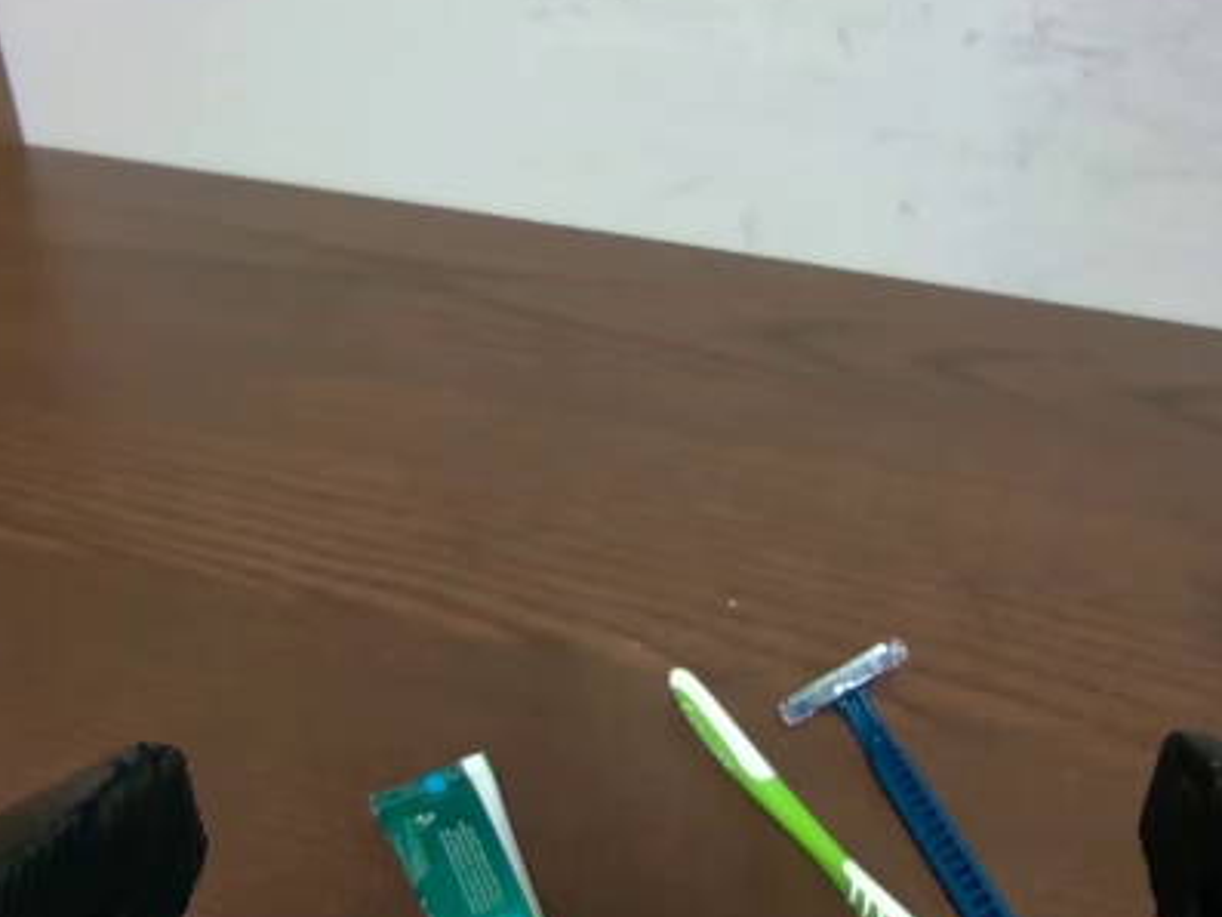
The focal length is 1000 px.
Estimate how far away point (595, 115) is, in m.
0.586
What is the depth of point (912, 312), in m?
0.567
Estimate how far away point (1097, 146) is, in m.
0.541
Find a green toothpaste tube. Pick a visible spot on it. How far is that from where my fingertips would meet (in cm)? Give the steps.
Where the fingertips would meet: pixel (638, 790), depth ~ 9.5 cm
Green toothpaste tube: pixel (444, 820), depth ~ 26.3 cm
Ahead = object depth - fingertip depth = 26.3 - 9.5 = 16.8 cm
Right of the fingertips ~ -5.3 cm
Down from the fingertips ~ 6.8 cm
Total distance = sqrt(ahead**2 + right**2 + down**2) = sqrt(16.8**2 + (-5.3)**2 + 6.8**2) = 18.9 cm
